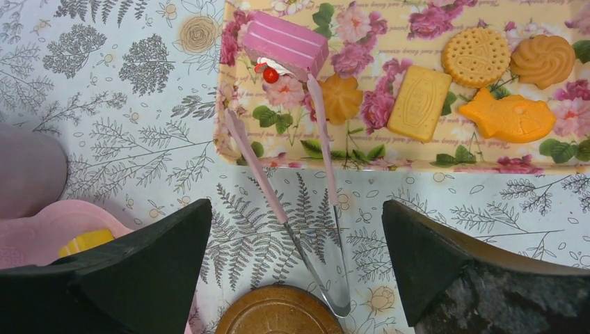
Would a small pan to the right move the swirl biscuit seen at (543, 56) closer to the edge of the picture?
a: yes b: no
b
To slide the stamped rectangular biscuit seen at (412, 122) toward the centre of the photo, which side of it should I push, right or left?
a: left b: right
b
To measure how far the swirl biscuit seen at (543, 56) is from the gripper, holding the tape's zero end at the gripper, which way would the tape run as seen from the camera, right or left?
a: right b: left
a
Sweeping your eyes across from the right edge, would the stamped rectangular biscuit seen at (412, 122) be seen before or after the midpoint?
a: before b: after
a
